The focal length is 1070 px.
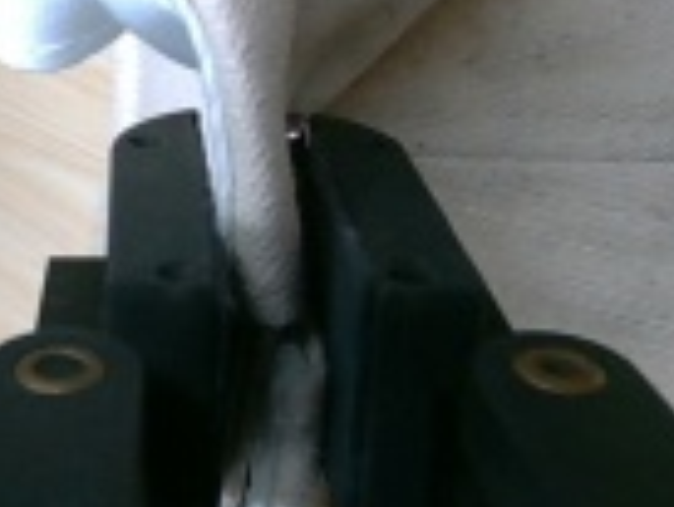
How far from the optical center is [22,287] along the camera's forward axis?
0.353 metres

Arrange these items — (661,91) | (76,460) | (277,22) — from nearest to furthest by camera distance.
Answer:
(76,460), (277,22), (661,91)

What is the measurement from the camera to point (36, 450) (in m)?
0.064

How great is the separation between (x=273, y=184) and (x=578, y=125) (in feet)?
0.224

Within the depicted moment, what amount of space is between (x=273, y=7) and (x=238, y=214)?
0.058 feet

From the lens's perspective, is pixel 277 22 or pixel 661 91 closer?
pixel 277 22

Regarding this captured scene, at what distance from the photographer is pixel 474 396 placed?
7.6 centimetres

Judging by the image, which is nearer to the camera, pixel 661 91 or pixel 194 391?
pixel 194 391

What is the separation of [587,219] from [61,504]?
0.106m

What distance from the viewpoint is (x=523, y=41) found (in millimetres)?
142

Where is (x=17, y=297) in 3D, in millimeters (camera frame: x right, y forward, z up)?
(-109, 355, -16)

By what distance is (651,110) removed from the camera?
5.82 inches

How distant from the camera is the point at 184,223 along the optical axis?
0.285 feet

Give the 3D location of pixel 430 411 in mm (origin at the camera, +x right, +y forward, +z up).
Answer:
(6, 82, -11)

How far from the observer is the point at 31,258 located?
1.152ft

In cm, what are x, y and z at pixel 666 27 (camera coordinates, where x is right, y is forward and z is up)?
(4.2, 14.4, 2.9)

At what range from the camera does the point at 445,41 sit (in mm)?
140

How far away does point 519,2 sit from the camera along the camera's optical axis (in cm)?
14.1

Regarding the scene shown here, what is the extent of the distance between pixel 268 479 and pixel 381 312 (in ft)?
0.072

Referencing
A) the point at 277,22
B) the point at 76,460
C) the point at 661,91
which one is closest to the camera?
the point at 76,460

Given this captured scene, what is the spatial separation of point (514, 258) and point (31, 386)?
0.095m

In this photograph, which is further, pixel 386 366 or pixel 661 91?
pixel 661 91
